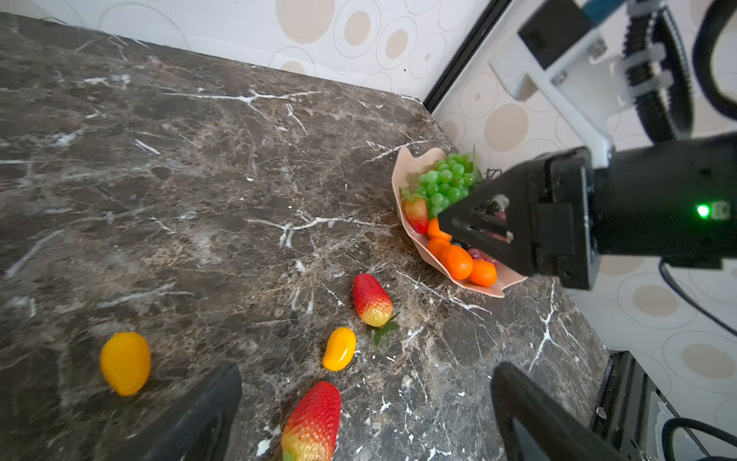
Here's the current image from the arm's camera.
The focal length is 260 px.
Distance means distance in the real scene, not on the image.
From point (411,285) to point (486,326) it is 5.3 inches.
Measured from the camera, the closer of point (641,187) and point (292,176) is point (641,187).
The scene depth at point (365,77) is 23.7 inches.
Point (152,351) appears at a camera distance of 7.7 inches.
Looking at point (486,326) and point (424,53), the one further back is point (424,53).
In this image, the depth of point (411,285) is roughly 13.8 inches.
